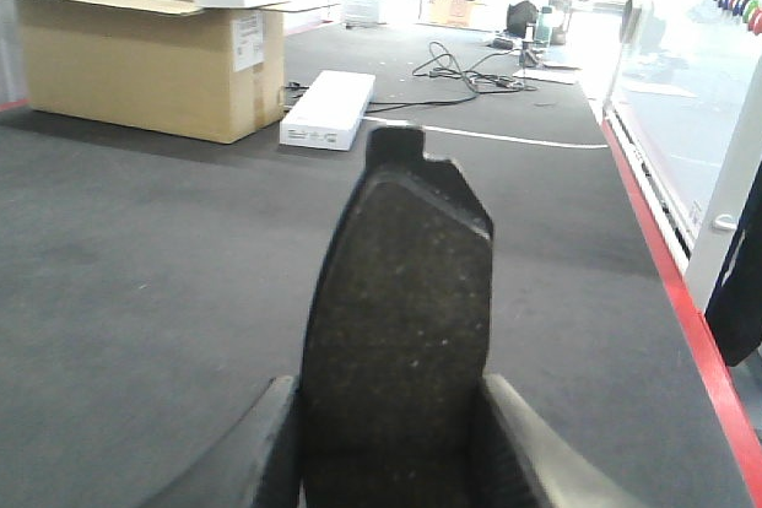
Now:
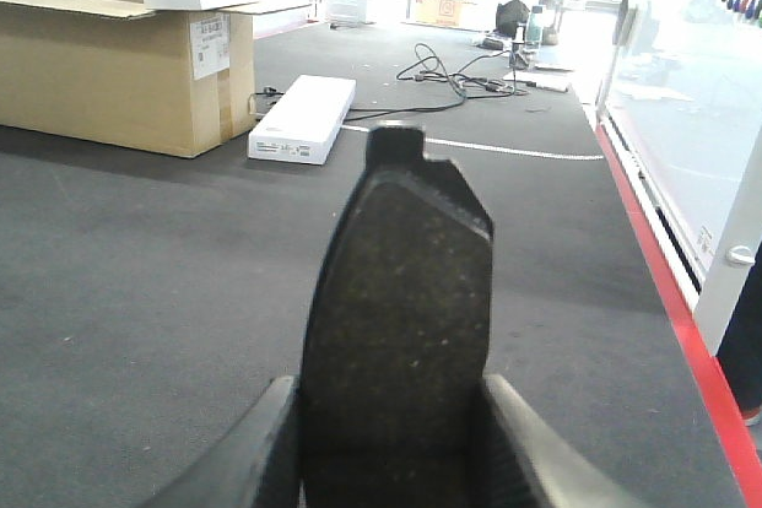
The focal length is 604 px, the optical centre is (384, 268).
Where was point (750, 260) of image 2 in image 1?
[732, 227]
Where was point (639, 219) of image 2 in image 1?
[638, 199]
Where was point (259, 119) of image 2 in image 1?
[287, 110]
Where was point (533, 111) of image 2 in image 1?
[541, 105]
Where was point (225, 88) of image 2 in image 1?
[258, 81]
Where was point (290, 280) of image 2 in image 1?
[326, 245]
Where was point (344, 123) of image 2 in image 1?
[365, 114]
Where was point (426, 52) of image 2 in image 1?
[439, 50]
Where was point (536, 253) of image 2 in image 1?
[544, 227]
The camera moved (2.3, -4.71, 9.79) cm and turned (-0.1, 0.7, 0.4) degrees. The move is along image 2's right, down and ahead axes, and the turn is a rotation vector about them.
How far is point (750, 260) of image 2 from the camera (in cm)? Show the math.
Same point in image 1: (732, 227)
Lens distortion: small
With the camera's turn undone = (732, 227) rotated by (0.1, -0.7, -0.4) degrees = (722, 224)
Disparity in y = 224 - 260 = -36 px
Pixels from centre = 224 - 268 = -44 px
Depth = (focal length * move down - pixels from centre * move ahead) / disparity = (604 * (-4.71) - (-44) * 9.79) / (-36) = (-2844.84 - (-430.76)) / (-36) = -2414.08 / (-36) = 67.1 cm
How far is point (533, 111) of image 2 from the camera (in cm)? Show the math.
Same point in image 1: (541, 105)
Lens distortion: small
With the camera's turn undone = (541, 105) rotated by (0.1, -0.7, -0.4) degrees = (532, 103)
Disparity in y = 103 - 111 = -8 px, too small to triangulate
Depth ≈ 166.3 cm
